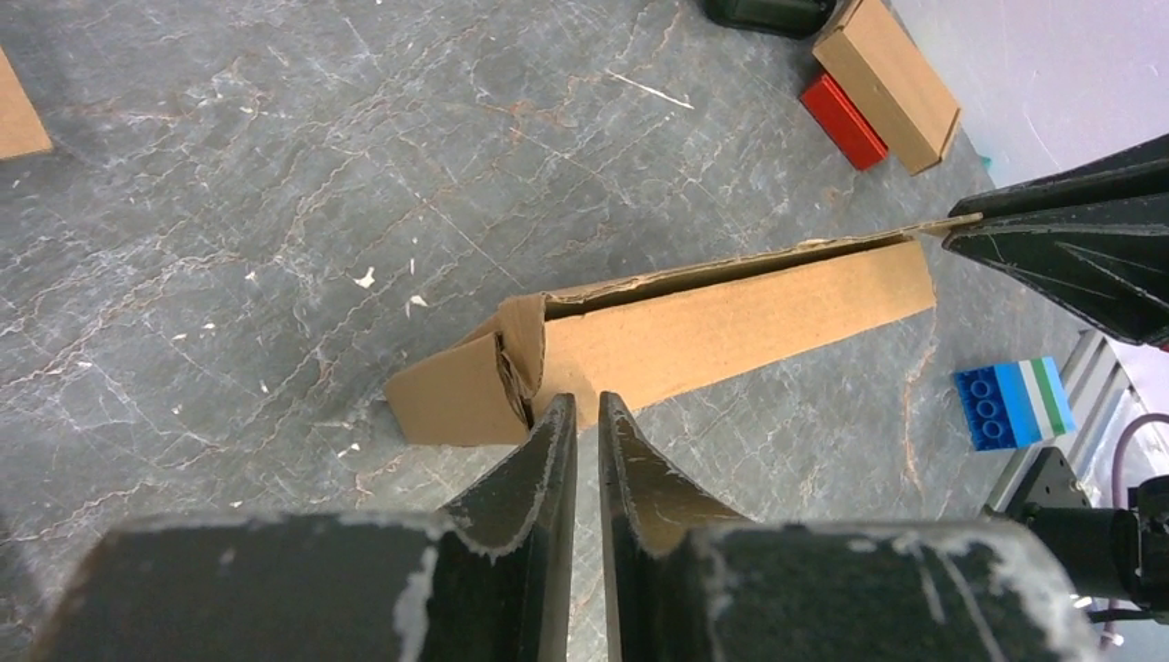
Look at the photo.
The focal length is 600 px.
If you stood in front of the camera looking at it, would the red block located at (830, 106) be on your left? Return JSON.

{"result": "yes"}

To set a cup down right next to the red block located at (830, 106), which side of the image should it go on, right or left? Return JSON.

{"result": "right"}

